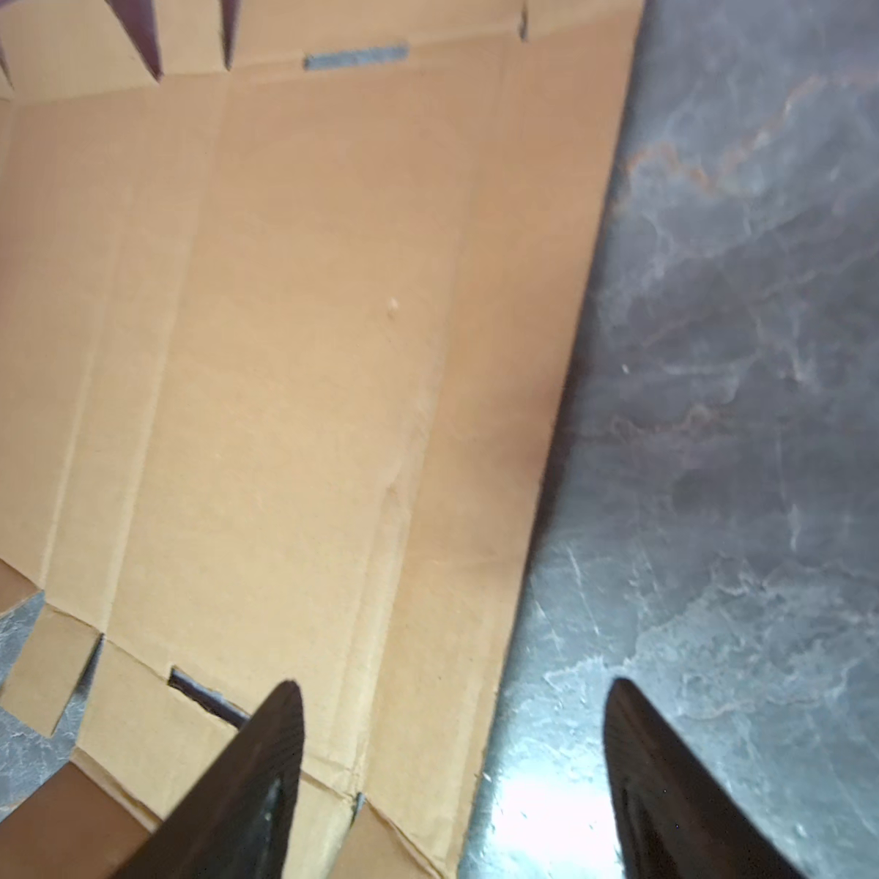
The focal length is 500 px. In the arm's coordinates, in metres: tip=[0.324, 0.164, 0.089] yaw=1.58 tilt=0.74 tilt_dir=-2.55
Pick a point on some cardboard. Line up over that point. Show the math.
Cardboard: at (223, 410)
Spot straight below the gripper: (548, 618)
Gap right in the image ≈ -0.148 m
Gap up in the image ≈ 0.075 m
Image right, in the arm's axes = (cos(yaw), sin(yaw)) = (cos(1.58), sin(1.58)) = (-0.009, 1.000)
Image up, in the arm's axes = (-sin(yaw), cos(yaw)) = (-1.000, -0.009)
Move = gap right · image right + gap up · image up = -0.148 · (-0.009, 1.000) + 0.075 · (-1.000, -0.009) = (-0.074, -0.149) m
Goal = tip + move = (0.324, 0.164) + (-0.074, -0.149) = (0.250, 0.015) m
Length of the move = √((-0.074)² + (-0.149)²) = 0.166 m
Lined up to begin with (within 0.02 m)? 0.166 ≥ 0.02, so no
